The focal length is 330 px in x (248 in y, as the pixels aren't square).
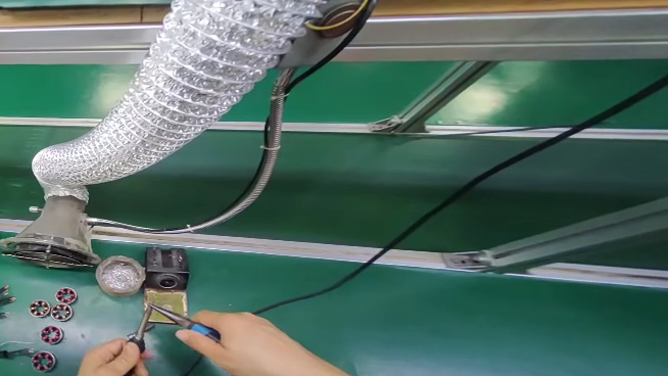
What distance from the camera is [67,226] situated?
43.5 centimetres

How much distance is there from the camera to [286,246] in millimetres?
708

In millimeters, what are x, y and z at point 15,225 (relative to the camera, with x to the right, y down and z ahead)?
(-557, 100, 485)

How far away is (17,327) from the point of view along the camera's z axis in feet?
1.233

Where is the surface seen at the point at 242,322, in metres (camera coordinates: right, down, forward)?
(-0.067, 0.178, 0.351)

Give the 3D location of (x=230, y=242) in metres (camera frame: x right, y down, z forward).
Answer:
(-0.147, 0.135, 0.663)

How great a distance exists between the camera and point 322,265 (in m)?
0.761

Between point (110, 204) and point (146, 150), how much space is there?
0.824 meters

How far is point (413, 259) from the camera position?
33.54 inches

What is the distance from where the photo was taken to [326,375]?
0.330 metres

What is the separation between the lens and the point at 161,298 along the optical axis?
525 millimetres

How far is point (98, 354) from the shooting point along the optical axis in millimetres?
314

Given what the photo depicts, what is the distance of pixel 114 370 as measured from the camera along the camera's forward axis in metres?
0.294

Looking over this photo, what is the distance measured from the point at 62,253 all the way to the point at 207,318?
235 millimetres
